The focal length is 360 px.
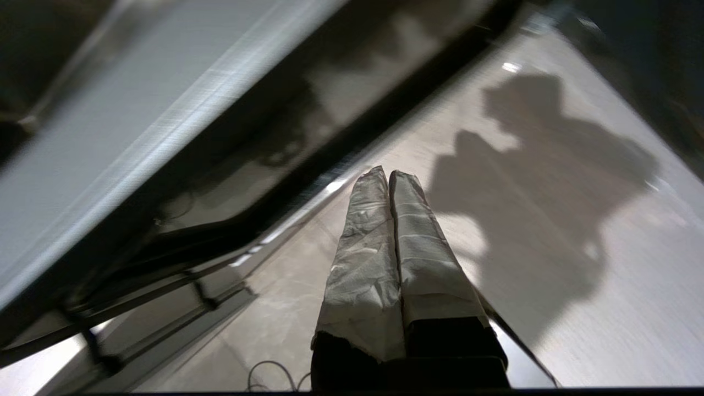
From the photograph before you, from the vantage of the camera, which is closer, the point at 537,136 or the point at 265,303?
the point at 537,136

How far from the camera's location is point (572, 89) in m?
0.326

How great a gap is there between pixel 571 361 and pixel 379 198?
1.167 feet

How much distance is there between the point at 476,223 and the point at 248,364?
49.79 inches

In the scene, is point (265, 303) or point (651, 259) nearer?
point (651, 259)

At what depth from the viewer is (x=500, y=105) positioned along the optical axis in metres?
0.339

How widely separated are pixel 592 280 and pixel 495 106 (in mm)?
190

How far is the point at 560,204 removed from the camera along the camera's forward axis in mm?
339

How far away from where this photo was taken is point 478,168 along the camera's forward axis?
350 mm

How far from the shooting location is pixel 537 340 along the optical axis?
35.6 cm

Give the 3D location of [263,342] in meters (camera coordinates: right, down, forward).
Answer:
(-0.329, 0.511, 1.333)

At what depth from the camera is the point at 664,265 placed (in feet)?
1.078

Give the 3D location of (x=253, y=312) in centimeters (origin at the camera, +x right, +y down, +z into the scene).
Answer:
(-36.8, 39.8, 133.3)

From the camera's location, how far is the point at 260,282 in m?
1.314

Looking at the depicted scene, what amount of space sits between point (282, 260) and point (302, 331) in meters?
0.269

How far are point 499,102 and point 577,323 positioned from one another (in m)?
0.228

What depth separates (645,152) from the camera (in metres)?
0.322

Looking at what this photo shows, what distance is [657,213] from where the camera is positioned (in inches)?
12.78

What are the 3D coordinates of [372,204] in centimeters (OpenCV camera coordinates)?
(0.6, 0.0, 10.9)

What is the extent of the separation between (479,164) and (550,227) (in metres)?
0.090

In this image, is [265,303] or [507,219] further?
[265,303]
